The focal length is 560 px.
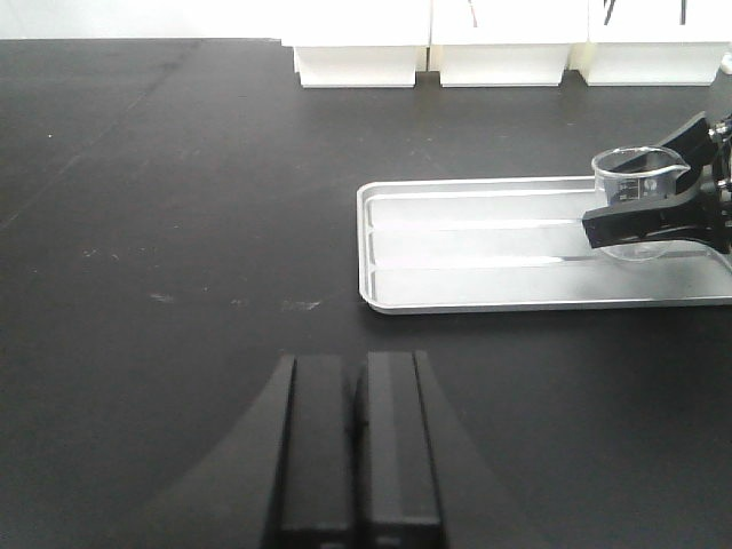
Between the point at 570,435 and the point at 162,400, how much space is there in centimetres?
20.0

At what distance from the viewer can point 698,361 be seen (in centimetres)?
29.9

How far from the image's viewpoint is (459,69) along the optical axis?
0.616 meters

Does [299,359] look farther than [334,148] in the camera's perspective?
No

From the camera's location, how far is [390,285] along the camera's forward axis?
0.354 meters

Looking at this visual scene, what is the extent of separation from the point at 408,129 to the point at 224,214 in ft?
0.701

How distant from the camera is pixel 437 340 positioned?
316mm

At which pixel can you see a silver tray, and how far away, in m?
(480, 245), 0.386 m

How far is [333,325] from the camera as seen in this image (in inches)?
12.93

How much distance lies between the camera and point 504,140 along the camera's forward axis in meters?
0.523

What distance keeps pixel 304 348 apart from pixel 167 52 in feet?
2.056

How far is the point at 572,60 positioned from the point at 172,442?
0.603 m

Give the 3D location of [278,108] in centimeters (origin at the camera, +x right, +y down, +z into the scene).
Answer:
(-8.5, -15.4, 60.4)

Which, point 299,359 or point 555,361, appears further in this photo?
point 555,361

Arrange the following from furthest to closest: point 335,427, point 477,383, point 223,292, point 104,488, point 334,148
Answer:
point 334,148
point 223,292
point 477,383
point 104,488
point 335,427

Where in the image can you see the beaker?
(637, 189)

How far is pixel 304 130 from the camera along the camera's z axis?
21.79 inches

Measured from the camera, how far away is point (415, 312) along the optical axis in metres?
0.331

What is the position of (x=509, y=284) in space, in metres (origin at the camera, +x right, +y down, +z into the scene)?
(0.095, 0.021, 0.351)
